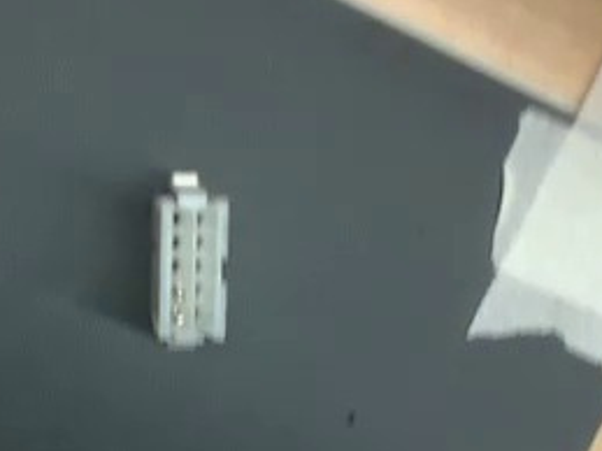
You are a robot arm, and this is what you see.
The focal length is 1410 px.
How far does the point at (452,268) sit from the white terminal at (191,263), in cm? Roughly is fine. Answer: Approximately 6 cm
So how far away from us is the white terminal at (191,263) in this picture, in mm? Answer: Approximately 249 mm
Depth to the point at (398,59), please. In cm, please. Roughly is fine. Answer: Approximately 27 cm
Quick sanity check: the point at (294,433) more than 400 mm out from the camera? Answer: Nope
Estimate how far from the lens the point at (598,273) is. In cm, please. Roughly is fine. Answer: Approximately 28 cm
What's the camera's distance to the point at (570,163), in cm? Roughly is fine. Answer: Approximately 28 cm
